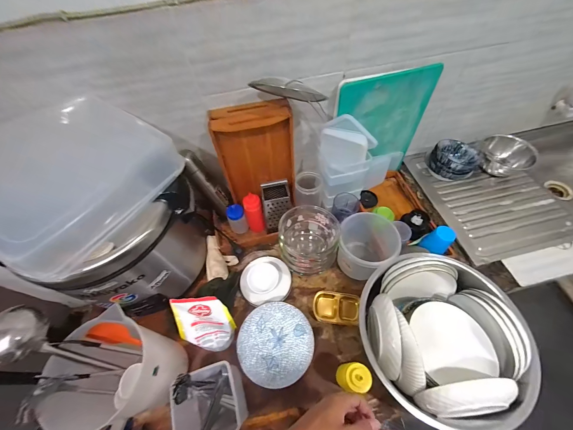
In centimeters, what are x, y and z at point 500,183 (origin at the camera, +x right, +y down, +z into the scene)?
(82.2, -12.0, 93.8)

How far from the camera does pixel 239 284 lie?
2.609ft

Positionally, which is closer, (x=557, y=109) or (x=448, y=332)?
(x=448, y=332)

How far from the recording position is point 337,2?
0.542 metres

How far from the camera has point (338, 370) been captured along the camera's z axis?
26.14 inches

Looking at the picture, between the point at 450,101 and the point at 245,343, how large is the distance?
1032 millimetres

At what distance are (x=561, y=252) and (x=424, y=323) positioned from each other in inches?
21.90

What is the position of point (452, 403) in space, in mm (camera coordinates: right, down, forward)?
(319, 360, 468)

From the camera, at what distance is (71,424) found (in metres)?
0.442

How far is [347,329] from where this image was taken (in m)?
0.719

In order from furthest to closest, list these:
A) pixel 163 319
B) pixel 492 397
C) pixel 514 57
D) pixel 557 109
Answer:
pixel 557 109
pixel 514 57
pixel 163 319
pixel 492 397

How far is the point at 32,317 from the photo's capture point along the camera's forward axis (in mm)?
477

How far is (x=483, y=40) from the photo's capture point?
68.6cm

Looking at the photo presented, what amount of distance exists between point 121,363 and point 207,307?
0.747 feet

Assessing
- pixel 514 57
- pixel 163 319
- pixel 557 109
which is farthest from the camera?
pixel 557 109

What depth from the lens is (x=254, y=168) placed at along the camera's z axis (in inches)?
31.08

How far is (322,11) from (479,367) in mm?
869

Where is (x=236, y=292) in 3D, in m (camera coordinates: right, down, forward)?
(-0.159, 0.245, 0.771)

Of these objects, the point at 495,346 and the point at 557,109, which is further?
the point at 557,109

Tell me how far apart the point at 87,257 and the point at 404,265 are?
2.402 ft

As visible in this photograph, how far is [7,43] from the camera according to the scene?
19.99 inches

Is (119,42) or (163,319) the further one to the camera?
(163,319)

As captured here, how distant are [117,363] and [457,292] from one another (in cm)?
87.3
